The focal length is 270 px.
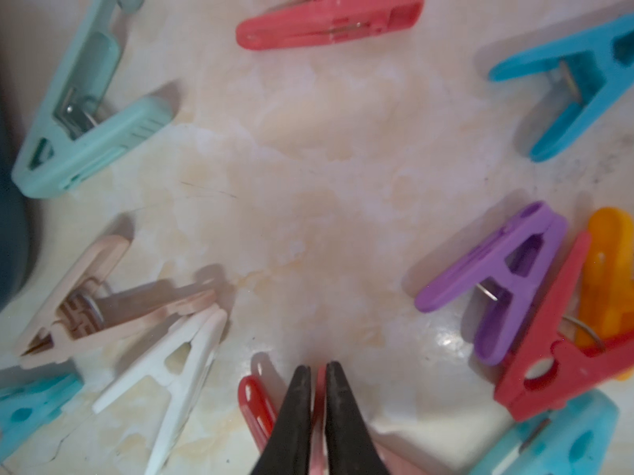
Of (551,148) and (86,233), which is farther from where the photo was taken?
(86,233)

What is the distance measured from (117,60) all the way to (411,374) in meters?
0.154

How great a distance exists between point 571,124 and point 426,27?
52 millimetres

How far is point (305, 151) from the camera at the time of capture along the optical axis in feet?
0.311

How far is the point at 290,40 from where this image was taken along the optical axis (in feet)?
0.286

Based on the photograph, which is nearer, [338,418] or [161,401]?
[338,418]

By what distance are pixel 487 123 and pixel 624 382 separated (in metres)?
0.096

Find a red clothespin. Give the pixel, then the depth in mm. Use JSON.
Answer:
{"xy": [254, 400], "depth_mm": 106}

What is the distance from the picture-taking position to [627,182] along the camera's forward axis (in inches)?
3.33

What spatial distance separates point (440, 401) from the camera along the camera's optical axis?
0.100 m

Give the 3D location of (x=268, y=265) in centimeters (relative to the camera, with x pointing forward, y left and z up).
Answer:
(10.1, 1.9, -1.0)

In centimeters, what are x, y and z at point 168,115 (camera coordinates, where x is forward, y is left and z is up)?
(9.7, 5.4, 4.2)

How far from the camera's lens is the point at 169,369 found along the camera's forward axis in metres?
0.110

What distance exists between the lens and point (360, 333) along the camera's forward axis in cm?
10.0

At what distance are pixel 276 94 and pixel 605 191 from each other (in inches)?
4.49

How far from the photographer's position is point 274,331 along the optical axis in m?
0.104

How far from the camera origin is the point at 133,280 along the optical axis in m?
0.109
